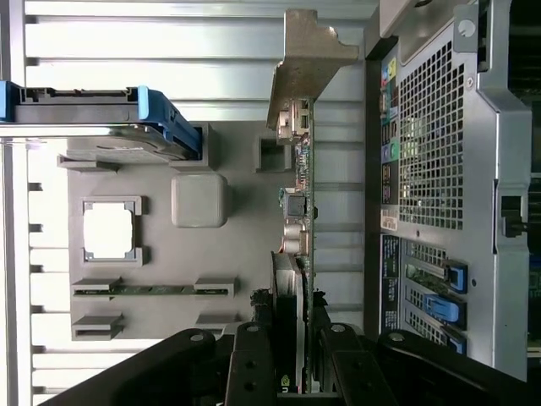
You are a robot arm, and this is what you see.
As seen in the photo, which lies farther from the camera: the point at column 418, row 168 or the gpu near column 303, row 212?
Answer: The point at column 418, row 168.
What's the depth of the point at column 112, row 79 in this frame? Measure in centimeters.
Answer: 32.0 centimeters.
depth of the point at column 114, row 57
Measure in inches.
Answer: 12.6 inches.
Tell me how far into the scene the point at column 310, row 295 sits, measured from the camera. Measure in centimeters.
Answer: 13.0 centimeters.
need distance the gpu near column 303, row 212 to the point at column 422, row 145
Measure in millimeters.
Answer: 129 millimeters.
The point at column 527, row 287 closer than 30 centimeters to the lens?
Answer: Yes.
